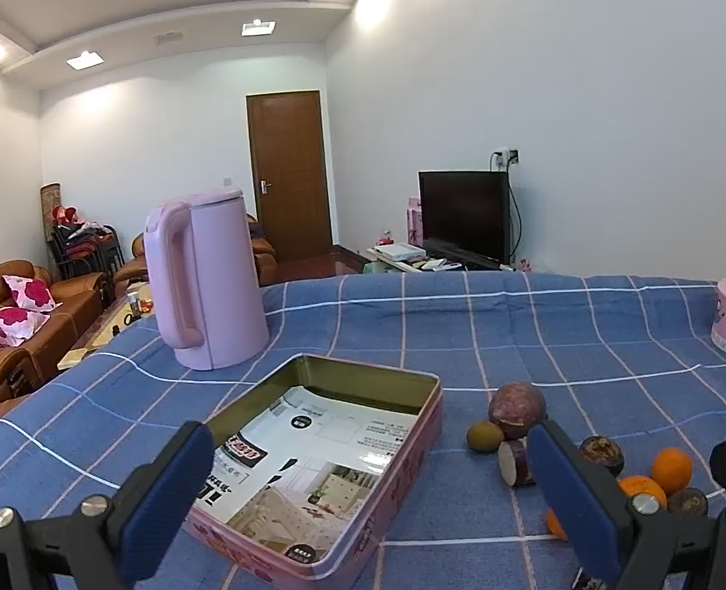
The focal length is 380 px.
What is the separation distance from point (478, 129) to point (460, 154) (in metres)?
0.228

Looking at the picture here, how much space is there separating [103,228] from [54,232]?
0.584 m

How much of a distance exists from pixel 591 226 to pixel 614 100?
0.530 m

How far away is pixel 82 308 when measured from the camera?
7.437 feet

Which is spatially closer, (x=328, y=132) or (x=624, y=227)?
(x=624, y=227)

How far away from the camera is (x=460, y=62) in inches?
72.38

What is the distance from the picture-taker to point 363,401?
35.3 cm

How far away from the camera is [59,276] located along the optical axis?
304.1 cm

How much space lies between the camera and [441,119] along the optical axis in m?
2.162

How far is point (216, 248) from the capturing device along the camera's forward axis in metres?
0.417

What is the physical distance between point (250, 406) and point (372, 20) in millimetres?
3415

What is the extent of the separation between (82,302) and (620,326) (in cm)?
312.2

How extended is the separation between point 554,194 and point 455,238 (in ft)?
2.147

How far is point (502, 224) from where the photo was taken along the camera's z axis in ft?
5.408

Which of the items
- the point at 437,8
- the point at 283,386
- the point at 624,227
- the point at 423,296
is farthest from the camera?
the point at 437,8

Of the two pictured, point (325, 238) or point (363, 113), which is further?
point (325, 238)

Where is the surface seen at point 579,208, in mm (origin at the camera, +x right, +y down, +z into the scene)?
(894, -369, 1359)

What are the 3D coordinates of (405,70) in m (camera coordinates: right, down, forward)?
(0.299, -1.638, 2.410)

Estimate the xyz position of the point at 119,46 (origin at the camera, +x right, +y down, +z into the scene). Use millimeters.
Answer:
(-2497, -2610, 2674)

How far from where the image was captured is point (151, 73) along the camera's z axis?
330.3 centimetres

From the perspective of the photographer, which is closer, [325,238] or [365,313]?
[365,313]

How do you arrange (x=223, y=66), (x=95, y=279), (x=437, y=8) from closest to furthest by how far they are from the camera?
(x=437, y=8) < (x=95, y=279) < (x=223, y=66)

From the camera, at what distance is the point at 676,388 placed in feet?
0.964
